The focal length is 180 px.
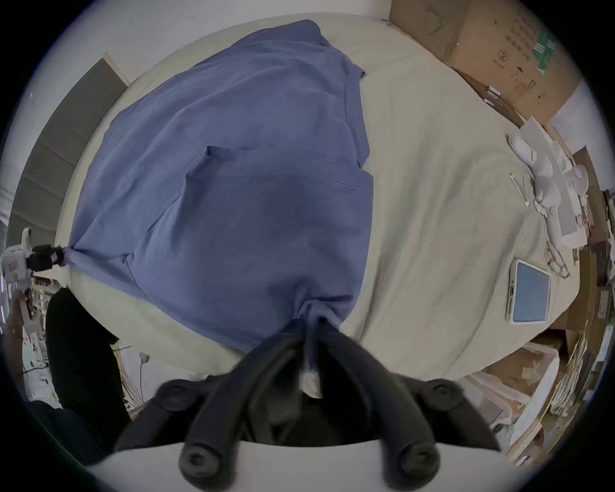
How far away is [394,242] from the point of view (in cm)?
12.9

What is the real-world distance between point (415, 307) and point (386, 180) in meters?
0.11

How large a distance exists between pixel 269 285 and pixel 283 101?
0.20 meters

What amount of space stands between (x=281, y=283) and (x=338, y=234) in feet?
0.17

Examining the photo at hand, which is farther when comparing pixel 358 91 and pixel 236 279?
pixel 358 91

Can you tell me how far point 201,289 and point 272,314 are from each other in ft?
0.21

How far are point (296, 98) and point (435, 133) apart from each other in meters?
0.17

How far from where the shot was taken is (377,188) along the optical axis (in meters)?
0.14

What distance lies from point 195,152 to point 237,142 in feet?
0.18

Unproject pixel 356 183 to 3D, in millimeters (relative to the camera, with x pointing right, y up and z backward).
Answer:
(40, 51, -137)

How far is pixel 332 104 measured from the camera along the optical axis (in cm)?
15.6

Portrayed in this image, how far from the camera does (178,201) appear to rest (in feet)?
0.48

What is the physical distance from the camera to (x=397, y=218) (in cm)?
13.3

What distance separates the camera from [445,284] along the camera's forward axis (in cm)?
12.0

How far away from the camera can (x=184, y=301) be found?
0.14 m

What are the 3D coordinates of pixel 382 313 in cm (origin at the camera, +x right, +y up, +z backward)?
(5.5, -4.9, -12.0)

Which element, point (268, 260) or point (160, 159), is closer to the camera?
point (268, 260)

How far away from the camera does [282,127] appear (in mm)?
157

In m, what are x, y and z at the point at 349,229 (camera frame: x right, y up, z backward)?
(0.030, 0.012, -0.128)

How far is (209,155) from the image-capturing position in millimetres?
156

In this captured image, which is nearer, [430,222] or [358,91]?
[430,222]
